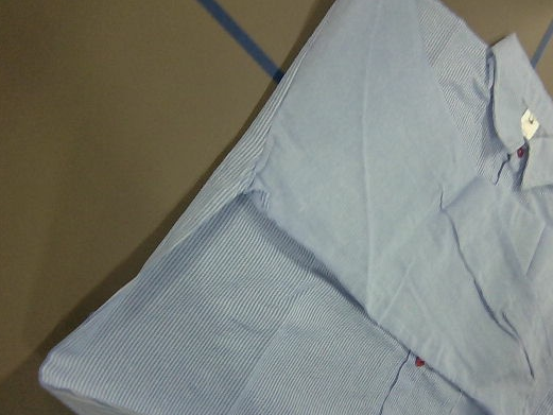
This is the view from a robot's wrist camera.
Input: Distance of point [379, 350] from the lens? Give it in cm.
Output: Close to 42.1 centimetres.
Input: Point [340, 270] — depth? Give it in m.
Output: 0.394 metres from the camera.
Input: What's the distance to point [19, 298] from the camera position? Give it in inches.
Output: Close to 11.4 inches.
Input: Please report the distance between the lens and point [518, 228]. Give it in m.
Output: Its depth is about 0.510 metres.
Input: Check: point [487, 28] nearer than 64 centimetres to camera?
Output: Yes
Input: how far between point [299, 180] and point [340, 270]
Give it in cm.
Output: About 8.1 centimetres.
